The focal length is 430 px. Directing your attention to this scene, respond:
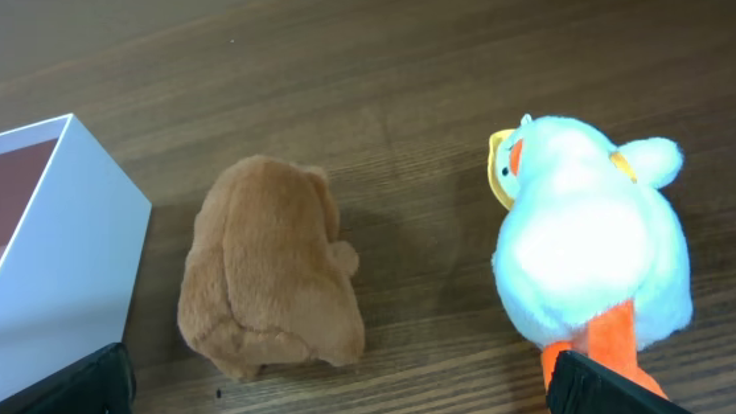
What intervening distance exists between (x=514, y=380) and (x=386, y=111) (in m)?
0.222

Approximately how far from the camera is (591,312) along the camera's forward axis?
15.0 centimetres

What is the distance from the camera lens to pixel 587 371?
0.281 ft

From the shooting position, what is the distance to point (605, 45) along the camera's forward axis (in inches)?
13.89

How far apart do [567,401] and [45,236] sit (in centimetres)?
23.3

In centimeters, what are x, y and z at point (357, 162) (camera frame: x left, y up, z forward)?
(0.8, 3.3, 31.8)

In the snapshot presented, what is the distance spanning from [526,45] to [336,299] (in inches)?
11.69

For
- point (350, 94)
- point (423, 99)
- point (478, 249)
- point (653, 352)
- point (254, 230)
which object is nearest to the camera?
point (254, 230)

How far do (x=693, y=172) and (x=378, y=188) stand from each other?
18.9cm

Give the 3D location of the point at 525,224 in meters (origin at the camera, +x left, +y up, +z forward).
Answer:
(-0.057, -0.006, 0.159)

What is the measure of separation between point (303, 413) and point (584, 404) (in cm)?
15.8

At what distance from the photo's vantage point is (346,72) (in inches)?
15.60

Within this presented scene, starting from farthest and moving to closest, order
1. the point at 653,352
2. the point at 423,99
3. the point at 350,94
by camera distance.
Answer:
the point at 350,94
the point at 423,99
the point at 653,352

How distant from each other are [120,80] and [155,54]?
52 mm

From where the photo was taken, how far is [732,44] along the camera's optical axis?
32.6 cm

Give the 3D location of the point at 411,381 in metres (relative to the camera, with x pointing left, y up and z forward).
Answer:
(-0.021, -0.086, 0.211)

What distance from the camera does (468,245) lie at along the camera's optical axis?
255 millimetres

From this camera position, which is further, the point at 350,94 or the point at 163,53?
the point at 163,53

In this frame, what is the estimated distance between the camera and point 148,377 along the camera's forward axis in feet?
0.773

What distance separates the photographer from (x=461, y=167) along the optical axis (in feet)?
0.969

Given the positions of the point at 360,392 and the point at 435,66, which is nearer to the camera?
the point at 360,392

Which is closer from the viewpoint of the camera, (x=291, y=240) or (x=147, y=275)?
(x=291, y=240)

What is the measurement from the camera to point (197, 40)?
0.502 m
